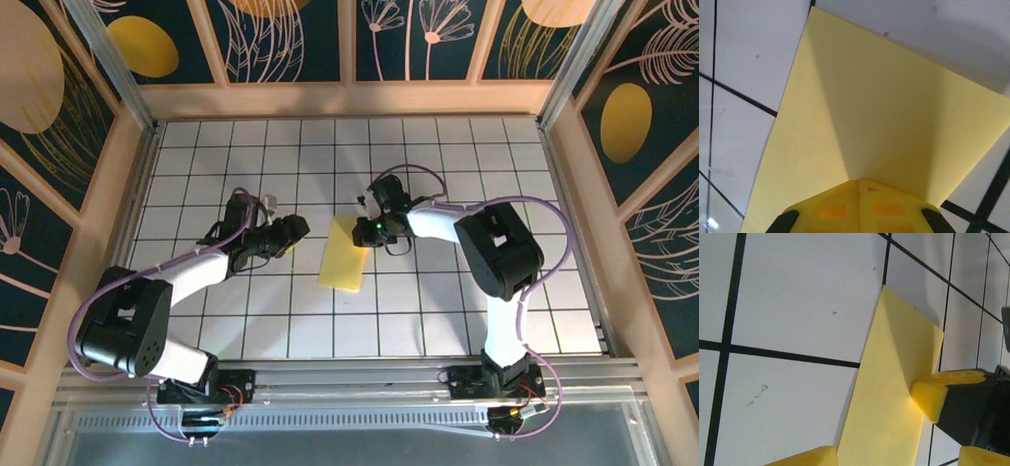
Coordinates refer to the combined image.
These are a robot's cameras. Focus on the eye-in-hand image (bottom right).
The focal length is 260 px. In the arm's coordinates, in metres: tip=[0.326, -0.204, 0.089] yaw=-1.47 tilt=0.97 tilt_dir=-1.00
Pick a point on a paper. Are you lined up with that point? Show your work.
Paper: at (881, 422)
Going straight down, the gripper lands at: (783, 419)
Offset right in the image: about 0.080 m
Offset up in the image: about -0.020 m
Image right, in the arm's axes = (cos(yaw), sin(yaw)) = (cos(-1.47), sin(-1.47)) = (0.101, -0.995)
Image up, in the arm's axes = (-sin(yaw), cos(yaw)) = (0.995, 0.101)
Move = offset right * image right + offset up * image up = 0.080 * (0.101, -0.995) + (-0.020) * (0.995, 0.101) = (-0.012, -0.082) m
Goal = tip + move = (0.326, -0.204) + (-0.012, -0.082) = (0.314, -0.286) m
Distance to move = sqrt((-0.012)^2 + (-0.082)^2) = 0.083 m
Lined up (within 0.02 m)? 0.083 >= 0.02, so no
